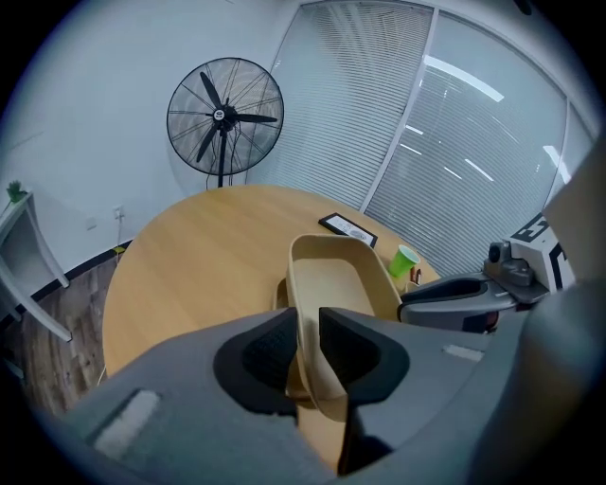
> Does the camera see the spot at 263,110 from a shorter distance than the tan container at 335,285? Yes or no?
no
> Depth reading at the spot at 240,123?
approx. 0.731m
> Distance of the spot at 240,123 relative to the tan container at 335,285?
approx. 1.095m
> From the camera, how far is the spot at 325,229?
approx. 0.452m
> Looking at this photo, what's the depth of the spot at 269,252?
approx. 0.292m
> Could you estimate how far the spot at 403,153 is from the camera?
approx. 0.606m
